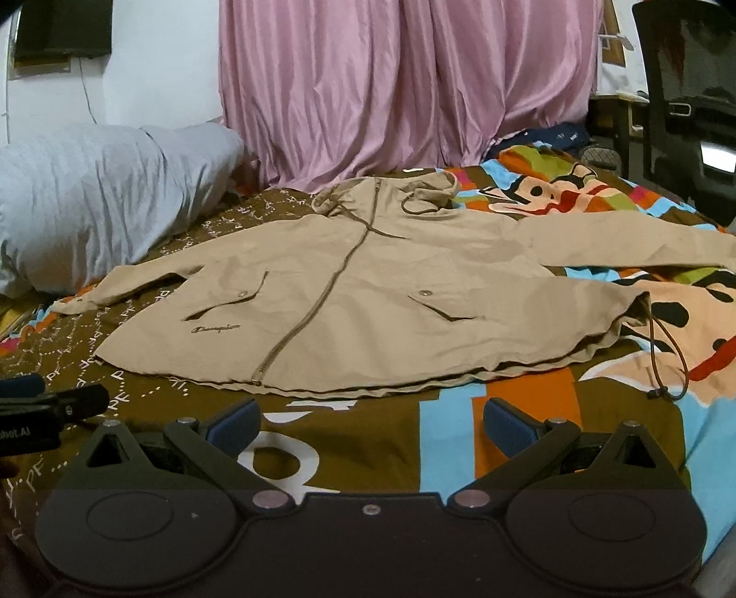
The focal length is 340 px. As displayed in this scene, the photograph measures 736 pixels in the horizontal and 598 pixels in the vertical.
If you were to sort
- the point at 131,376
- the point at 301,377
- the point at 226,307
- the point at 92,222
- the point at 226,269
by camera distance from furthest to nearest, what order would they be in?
the point at 92,222 → the point at 226,269 → the point at 226,307 → the point at 131,376 → the point at 301,377

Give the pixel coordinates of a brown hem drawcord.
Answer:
[672,364]

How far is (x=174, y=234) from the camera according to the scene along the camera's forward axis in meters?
0.813

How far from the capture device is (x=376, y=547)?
4.4cm

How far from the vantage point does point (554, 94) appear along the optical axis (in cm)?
107.3

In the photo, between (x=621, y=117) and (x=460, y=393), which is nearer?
(x=460, y=393)

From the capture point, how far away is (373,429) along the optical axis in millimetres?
172

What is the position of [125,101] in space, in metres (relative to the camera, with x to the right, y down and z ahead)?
(-1.310, -1.148, 1.185)

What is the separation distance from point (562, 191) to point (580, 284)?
48.5 centimetres

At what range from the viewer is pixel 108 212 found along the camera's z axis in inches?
25.59

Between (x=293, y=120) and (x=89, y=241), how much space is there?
0.873m

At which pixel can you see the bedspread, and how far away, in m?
(552,192), 0.653 m

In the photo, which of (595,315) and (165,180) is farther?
(165,180)

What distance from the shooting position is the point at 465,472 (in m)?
0.146

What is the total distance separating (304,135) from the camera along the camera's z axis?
1.163 m

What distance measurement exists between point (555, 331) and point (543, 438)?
7.42 inches

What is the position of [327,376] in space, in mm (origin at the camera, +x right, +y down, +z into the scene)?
(-35, 45, 262)

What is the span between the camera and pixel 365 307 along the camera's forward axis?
14.15 inches

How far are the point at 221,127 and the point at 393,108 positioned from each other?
2.134ft
